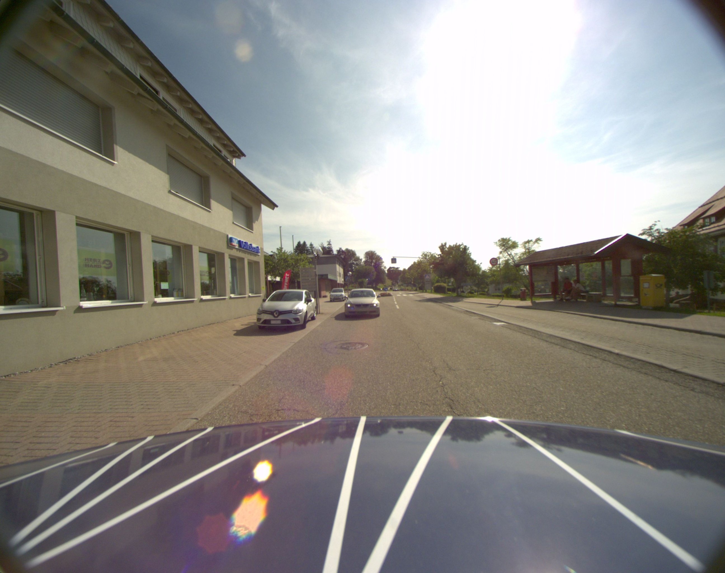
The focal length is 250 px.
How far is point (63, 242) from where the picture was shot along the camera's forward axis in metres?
5.26

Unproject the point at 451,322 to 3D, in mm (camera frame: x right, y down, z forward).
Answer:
(3578, 1351, 10386)

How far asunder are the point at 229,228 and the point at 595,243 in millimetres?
17591

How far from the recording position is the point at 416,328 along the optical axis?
9.33m

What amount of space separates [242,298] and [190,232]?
4.32m

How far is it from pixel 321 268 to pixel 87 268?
55.3 metres

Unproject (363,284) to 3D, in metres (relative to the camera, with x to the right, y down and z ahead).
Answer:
(-0.07, -1.26, 67.08)

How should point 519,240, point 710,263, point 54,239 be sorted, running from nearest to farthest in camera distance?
point 54,239 < point 710,263 < point 519,240

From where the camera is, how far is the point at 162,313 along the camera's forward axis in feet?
25.4

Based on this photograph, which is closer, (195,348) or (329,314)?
(195,348)

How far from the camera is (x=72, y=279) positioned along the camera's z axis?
5.38 meters

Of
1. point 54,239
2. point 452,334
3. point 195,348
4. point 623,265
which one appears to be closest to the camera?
point 54,239

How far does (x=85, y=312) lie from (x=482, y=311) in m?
15.0

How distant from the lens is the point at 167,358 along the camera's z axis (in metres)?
6.03

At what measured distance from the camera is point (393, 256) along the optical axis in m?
40.4

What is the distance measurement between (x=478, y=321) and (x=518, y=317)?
6.45ft

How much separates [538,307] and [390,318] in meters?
8.05

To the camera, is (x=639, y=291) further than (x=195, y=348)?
Yes

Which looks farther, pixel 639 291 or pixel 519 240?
pixel 519 240

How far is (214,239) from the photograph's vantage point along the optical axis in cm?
1054

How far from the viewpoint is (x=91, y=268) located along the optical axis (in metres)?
6.60

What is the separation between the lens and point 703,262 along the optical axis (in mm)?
20874

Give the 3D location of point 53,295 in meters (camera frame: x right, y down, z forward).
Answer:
(-6.20, 0.12, 5.09)
